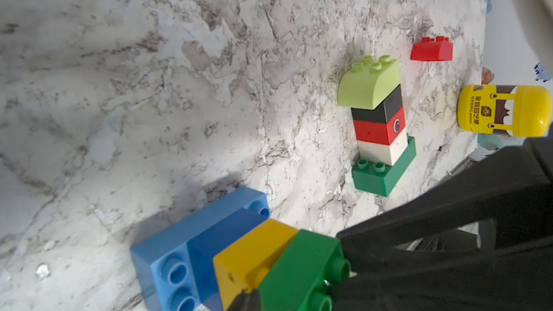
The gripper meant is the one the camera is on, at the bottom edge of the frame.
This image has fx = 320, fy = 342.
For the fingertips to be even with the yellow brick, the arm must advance 22 mm.
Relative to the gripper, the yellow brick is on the left.
